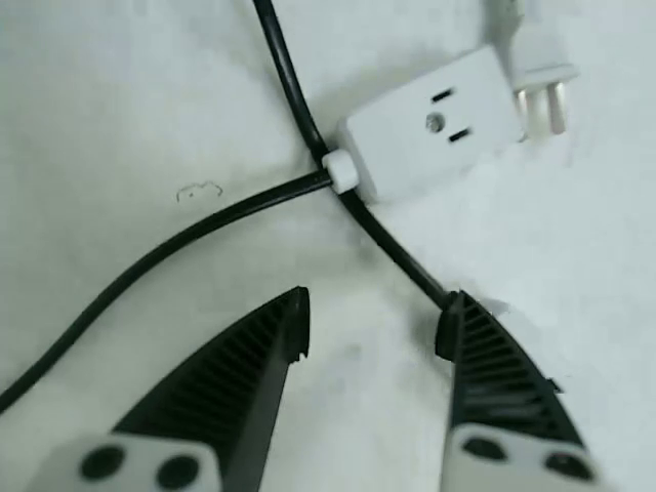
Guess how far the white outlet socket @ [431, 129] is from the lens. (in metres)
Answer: The depth is 0.136 m.
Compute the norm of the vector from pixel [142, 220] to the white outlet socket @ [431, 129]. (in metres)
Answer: Straight line: 0.092 m.
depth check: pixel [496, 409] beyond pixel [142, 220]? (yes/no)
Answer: no
